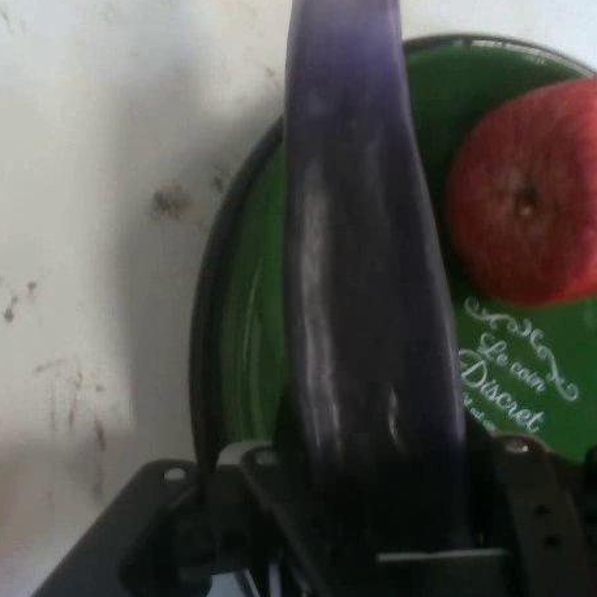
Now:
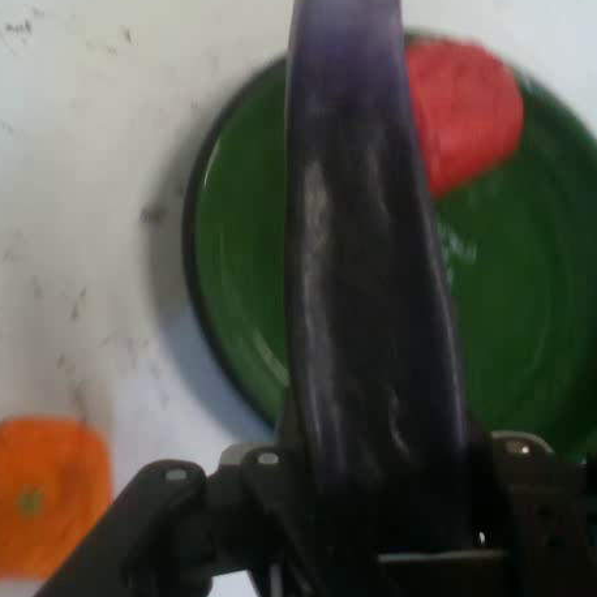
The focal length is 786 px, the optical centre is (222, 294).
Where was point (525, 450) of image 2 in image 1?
on the gripper
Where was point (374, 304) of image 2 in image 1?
moved
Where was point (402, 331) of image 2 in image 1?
moved
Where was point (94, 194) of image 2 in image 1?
[94, 150]
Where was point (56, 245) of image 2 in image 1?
[16, 204]
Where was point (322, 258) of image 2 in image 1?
moved
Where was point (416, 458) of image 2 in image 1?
moved
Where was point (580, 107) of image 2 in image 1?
out of view
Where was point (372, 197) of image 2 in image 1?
moved
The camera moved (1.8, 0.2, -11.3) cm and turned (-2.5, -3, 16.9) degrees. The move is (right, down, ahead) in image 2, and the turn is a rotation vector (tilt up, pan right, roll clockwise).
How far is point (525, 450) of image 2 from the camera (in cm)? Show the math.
In image 1: it moves with the camera, so can't triangulate
Depth ≈ 13.9 cm
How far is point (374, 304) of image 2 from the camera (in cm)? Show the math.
In image 1: it moved, so can't triangulate
Depth ≈ 15.2 cm
